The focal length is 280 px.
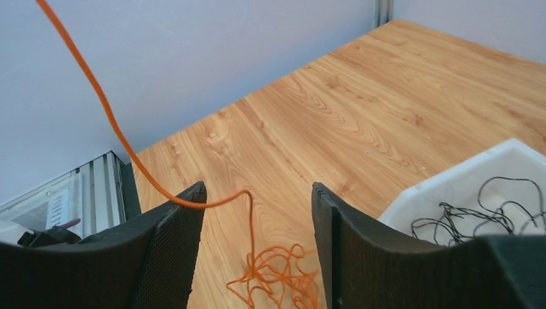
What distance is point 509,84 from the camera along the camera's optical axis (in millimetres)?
455

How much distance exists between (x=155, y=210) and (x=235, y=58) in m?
0.542

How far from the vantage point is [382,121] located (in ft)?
1.535

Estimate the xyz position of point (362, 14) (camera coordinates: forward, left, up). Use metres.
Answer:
(0.680, -0.227, 0.342)

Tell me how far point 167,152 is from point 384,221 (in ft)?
1.361

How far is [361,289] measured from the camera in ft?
0.221

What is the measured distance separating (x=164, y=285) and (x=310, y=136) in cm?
41.6

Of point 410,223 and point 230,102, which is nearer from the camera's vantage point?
point 410,223

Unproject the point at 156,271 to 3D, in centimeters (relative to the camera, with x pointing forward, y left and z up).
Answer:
(8.1, 3.4, -3.5)

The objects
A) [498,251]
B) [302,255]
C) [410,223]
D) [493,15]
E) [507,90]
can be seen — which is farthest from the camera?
[493,15]

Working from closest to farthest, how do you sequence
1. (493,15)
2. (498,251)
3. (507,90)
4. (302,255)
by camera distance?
(498,251), (302,255), (507,90), (493,15)

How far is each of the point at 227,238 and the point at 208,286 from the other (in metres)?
0.065

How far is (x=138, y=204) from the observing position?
48.1cm

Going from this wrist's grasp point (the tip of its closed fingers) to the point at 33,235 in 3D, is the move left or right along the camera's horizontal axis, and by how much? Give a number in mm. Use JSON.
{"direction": "left", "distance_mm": 223}

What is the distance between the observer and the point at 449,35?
584mm

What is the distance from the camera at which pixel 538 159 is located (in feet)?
0.903

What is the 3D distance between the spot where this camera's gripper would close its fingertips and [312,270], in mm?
229

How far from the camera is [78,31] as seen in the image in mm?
448

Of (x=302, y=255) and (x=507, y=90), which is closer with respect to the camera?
(x=302, y=255)

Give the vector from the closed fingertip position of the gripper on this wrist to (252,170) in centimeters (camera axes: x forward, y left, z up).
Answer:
(31.3, 2.3, -1.1)

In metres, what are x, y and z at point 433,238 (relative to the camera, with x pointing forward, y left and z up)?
(0.315, -0.186, -0.098)

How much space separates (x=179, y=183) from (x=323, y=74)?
372mm

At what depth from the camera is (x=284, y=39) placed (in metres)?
0.622

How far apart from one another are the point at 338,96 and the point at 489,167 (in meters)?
0.294

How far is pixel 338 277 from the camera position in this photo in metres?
0.088

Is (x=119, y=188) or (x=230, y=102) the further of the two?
(x=230, y=102)

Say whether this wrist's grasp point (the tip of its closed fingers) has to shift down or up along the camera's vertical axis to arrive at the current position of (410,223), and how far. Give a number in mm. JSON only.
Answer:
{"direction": "down", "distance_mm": 61}
